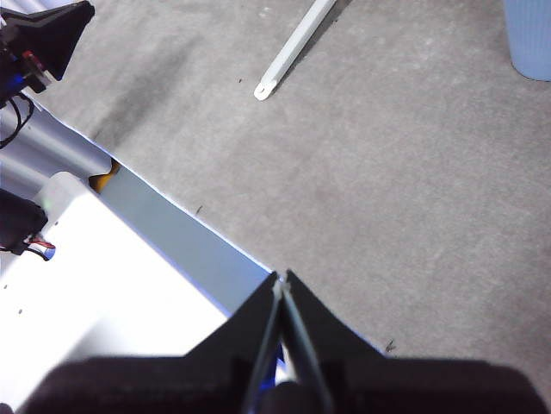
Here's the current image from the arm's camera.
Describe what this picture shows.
A dark gripper is at the bottom of a tilted view of a grey mottled surface, with a pale strip-like object at the top, part of a blue container at the top right, and white and black equipment with wires on the left.
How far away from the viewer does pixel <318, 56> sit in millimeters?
about 403mm
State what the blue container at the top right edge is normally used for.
A container like that is normally used for holding things.
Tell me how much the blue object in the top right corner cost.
Can't tell its price from the photo.
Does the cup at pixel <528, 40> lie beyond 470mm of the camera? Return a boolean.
false
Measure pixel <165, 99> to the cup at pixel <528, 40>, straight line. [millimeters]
about 377mm
